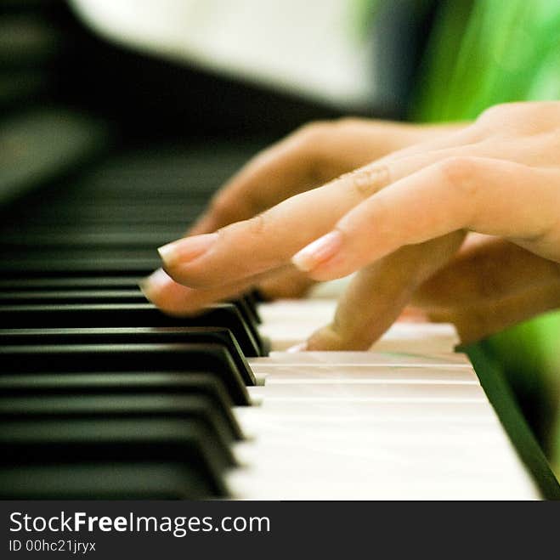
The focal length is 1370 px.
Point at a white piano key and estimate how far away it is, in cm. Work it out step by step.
Position in the image: (381, 464)
Edge pixels: (235, 469), (521, 466)
Span in pixels = √((521 - 235)² + (469 - 466)²) = 286 px
Actual span ≈ 4.9 cm
Distance = focal length · actual span / span in pixels = 1370 · 4.9 / 286 = 23.5 cm
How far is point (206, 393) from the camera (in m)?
0.25
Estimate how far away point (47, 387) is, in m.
0.25
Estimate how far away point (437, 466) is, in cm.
23.5
